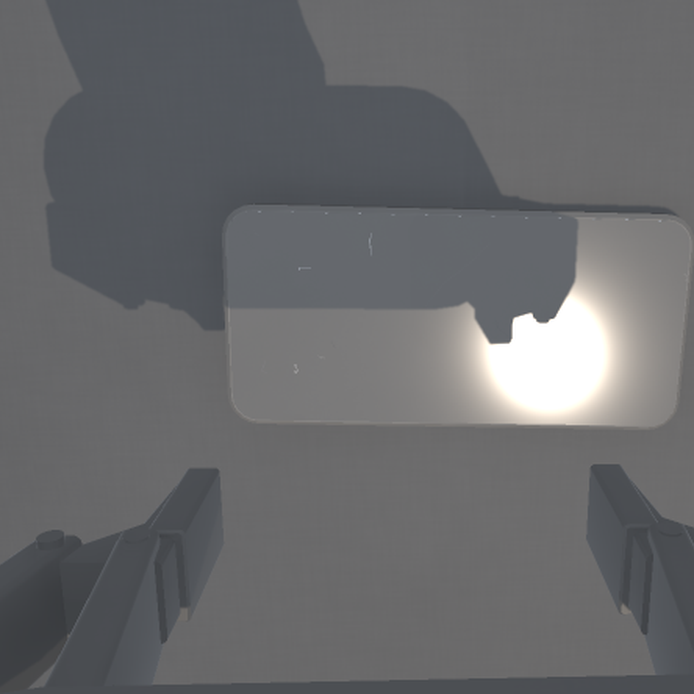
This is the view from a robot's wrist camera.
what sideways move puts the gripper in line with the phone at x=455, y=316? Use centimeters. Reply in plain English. Compared with the fingertips, the phone at x=455, y=316 sits off to the side by 1.6 centimeters to the right.
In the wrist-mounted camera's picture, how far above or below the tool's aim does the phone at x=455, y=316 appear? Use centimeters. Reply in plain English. Seen from the wrist camera, the phone at x=455, y=316 sits off the gripper axis vertically, at 2.4 centimeters up.
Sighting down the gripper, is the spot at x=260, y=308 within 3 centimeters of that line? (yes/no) no
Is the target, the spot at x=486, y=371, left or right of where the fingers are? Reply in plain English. To center on the spot at x=486, y=371, the arm must translate right.
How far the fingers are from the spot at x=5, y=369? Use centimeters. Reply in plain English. The separation between the fingertips and the spot at x=5, y=369 measures 16.5 centimeters.
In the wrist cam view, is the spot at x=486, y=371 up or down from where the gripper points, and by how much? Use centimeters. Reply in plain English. To bring the jaws onto the spot at x=486, y=371 vertically in the wrist view, the gripper should travel 0.5 centimeters up.
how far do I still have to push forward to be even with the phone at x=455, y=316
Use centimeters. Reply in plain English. The approach depth from the fingertips to the phone at x=455, y=316 is about 8.5 centimeters.
